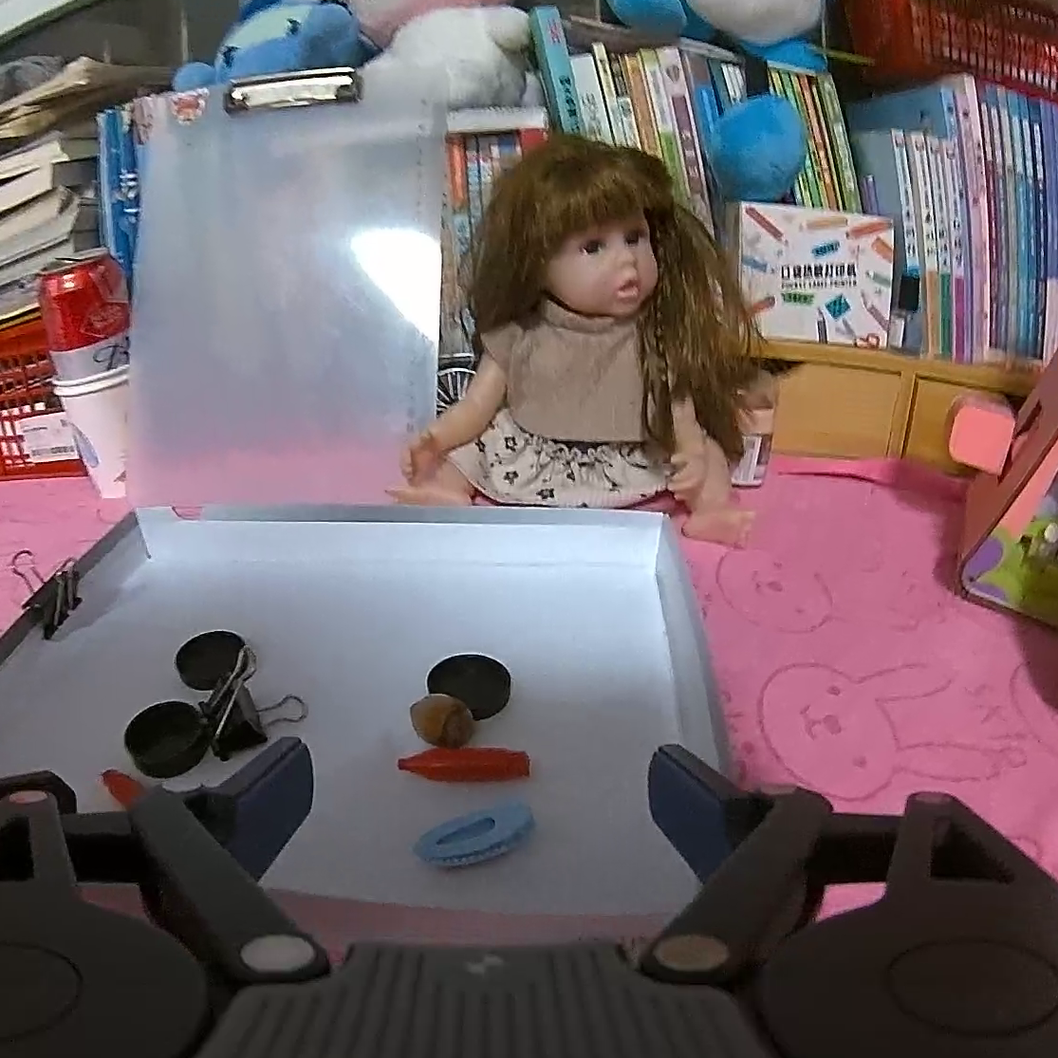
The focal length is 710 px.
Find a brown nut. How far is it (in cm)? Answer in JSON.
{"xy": [445, 723], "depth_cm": 25.0}
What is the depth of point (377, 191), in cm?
42.0
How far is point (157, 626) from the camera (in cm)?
32.2
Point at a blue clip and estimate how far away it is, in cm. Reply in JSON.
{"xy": [482, 835], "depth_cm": 21.0}
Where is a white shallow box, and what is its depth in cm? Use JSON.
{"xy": [344, 603], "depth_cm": 33.5}
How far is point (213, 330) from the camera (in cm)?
43.7
